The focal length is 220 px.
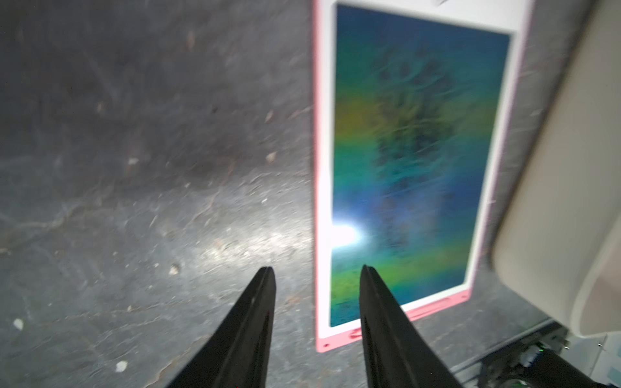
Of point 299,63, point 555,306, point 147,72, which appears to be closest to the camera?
point 147,72

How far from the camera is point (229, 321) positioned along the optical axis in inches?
2.74

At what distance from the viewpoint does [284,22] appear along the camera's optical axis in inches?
5.39

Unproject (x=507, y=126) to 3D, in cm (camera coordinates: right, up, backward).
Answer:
(20.1, 6.1, -22.1)

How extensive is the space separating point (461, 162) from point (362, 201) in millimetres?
111

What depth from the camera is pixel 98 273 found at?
0.12 meters

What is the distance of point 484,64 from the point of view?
0.643 feet

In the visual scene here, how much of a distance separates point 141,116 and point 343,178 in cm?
13.1

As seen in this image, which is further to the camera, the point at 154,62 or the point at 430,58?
the point at 430,58

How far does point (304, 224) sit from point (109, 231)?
117mm

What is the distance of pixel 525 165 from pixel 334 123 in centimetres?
23.8

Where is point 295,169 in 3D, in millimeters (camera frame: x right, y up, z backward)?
(-11, 14, -154)

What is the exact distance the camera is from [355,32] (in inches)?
5.96

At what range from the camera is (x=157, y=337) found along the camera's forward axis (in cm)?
13.9

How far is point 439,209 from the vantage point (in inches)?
8.07

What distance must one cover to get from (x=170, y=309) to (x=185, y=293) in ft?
0.04

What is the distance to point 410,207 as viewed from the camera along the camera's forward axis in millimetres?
193

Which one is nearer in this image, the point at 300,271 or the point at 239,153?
the point at 239,153

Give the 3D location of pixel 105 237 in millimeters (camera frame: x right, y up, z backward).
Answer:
(-116, -25, -123)

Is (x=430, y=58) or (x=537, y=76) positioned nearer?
(x=430, y=58)

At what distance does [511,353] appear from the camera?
29.5 centimetres

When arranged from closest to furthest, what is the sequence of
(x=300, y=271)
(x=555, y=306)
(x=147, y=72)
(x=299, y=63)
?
(x=147, y=72) → (x=299, y=63) → (x=300, y=271) → (x=555, y=306)

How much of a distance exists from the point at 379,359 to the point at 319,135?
123 mm
